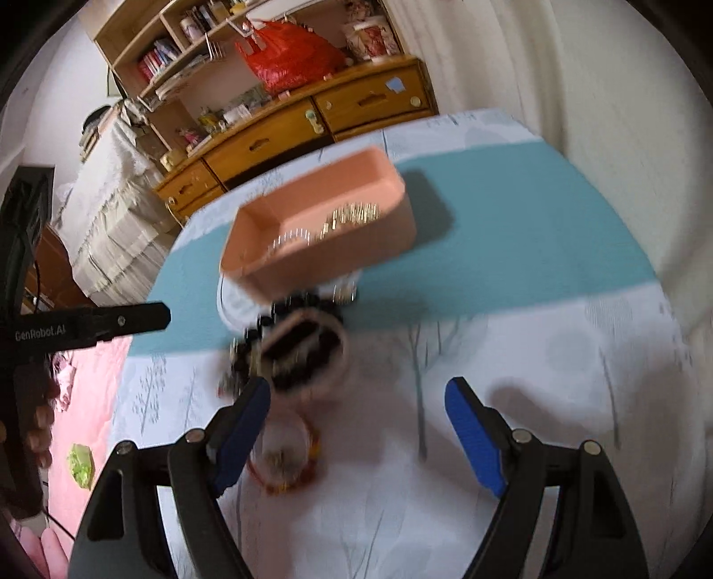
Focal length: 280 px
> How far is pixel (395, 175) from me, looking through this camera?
around 0.202 meters
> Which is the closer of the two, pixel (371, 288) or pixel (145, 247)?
pixel (371, 288)
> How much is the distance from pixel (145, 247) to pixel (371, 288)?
around 1.417 meters
